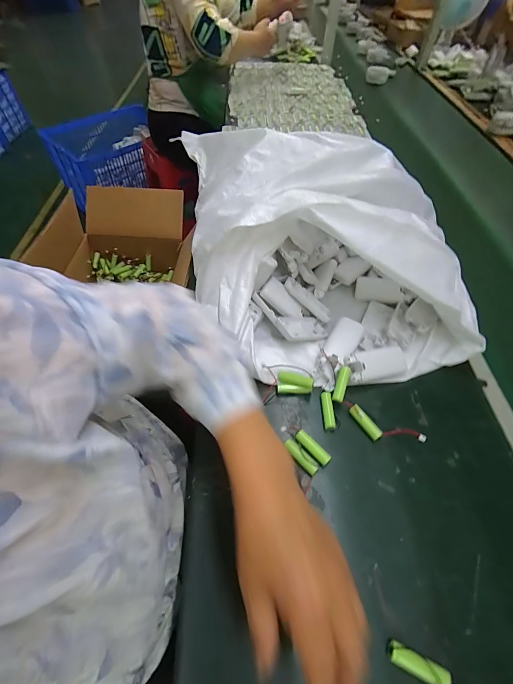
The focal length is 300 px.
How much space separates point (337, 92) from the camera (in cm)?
108.1

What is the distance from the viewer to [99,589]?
18.6 cm

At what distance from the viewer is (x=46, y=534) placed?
0.597 ft

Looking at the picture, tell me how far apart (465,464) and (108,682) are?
404 mm

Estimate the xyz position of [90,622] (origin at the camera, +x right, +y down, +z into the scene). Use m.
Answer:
(-0.105, 0.178, 0.191)

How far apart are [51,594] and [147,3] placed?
150.5cm

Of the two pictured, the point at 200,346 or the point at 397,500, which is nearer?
the point at 200,346

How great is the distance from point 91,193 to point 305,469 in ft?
2.894

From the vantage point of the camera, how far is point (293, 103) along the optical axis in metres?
1.016

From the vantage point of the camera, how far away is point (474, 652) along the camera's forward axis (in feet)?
0.917

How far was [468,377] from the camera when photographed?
44.2 cm

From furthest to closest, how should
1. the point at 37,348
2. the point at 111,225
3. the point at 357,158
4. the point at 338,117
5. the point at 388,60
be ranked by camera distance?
the point at 388,60 > the point at 338,117 > the point at 111,225 > the point at 357,158 > the point at 37,348

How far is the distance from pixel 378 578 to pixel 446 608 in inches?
2.61

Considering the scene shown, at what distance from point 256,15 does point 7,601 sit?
1.872 meters

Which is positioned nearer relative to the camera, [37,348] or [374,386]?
[37,348]

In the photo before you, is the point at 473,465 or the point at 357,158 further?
the point at 357,158

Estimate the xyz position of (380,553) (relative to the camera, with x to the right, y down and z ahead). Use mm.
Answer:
(134, 228, 325)

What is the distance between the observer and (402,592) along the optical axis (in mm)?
307

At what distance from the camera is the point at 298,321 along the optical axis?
18.89 inches

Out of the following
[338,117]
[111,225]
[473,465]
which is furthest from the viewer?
[338,117]

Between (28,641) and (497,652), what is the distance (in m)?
0.386

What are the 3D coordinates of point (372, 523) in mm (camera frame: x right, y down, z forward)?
(132, 205, 340)

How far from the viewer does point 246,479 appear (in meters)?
0.250
